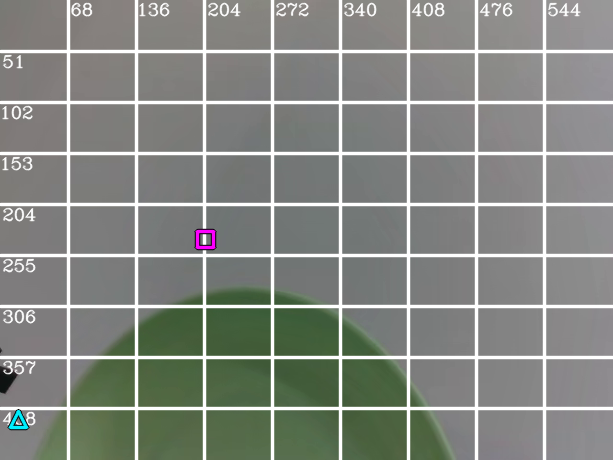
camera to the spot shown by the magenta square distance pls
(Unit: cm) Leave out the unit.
65.2
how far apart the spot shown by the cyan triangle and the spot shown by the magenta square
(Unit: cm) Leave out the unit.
35.2
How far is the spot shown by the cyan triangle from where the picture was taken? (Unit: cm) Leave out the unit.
74.1
